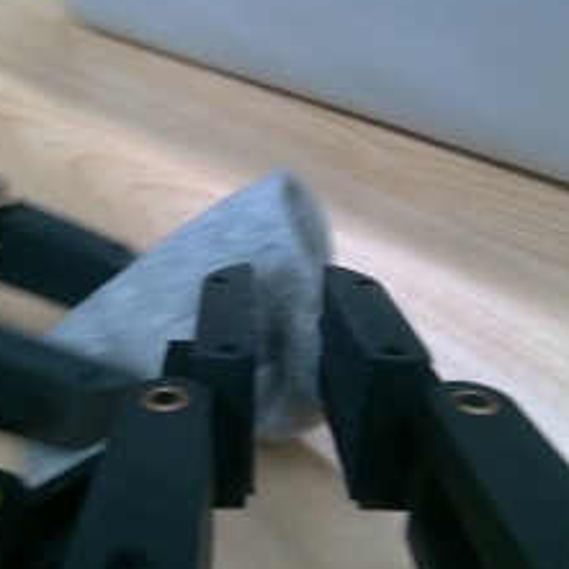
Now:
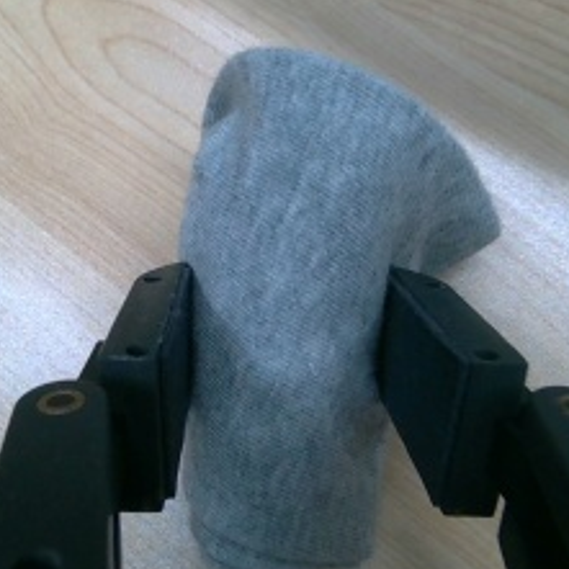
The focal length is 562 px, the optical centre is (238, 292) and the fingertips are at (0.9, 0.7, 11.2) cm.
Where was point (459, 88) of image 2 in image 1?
[449, 242]
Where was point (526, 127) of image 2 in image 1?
[504, 265]
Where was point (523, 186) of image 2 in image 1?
[511, 304]
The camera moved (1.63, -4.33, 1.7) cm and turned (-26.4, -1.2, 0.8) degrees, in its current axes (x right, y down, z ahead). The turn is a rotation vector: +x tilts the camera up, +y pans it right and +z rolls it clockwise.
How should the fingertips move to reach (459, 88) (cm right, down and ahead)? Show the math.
Same point in image 1: (449, 242)
Lens distortion: small
Without the rotation = (449, 242) rotated by (26.4, 1.2, -0.8) degrees = (497, -58)
Shift in y = -58 - 88 = -146 px
Pixels from centre = -58 - 292 = -350 px
Depth = (focal length * move down - pixels from centre * move ahead) / shift = (562 * (-4.33) - (-350) * 1.7) / (-146) = (-2433.46 - (-595)) / (-146) = -1838.46 / (-146) = 12.6 cm
Right of the camera = (x - centre x) * depth / focal length = (459 - 238) * 12.6 / 562 = 5.0 cm
Down from the camera = (y - centre y) * depth / focal length = (88 - 292) * 12.6 / 562 = -4.6 cm
Offset = (right, down, depth) - fingertips = (5.0, -4.6, 12.6) - (0.9, 0.7, 11.2) = (4.1, -5.3, 1.4) cm
Between the fingers? no
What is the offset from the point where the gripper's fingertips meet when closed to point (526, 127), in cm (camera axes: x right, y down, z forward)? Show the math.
Same point in image 1: (504, 265)
Lens distortion: small
Without the rotation = (504, 265) rotated by (26.4, 1.2, -0.8) degrees = (557, -28)
Shift in y = -28 - 127 = -155 px
Pixels from centre = -28 - 292 = -320 px
Depth = (focal length * move down - pixels from centre * move ahead) / shift = (562 * (-4.33) - (-320) * 1.7) / (-155) = (-2433.46 - (-544)) / (-155) = -1889.46 / (-155) = 12.2 cm
Right of the camera = (x - centre x) * depth / focal length = (526 - 238) * 12.2 / 562 = 6.3 cm
Down from the camera = (y - centre y) * depth / focal length = (127 - 292) * 12.2 / 562 = -3.6 cm
Offset = (right, down, depth) - fingertips = (6.3, -3.6, 12.2) - (0.9, 0.7, 11.2) = (5.4, -4.3, 1.0) cm
Between the fingers? no
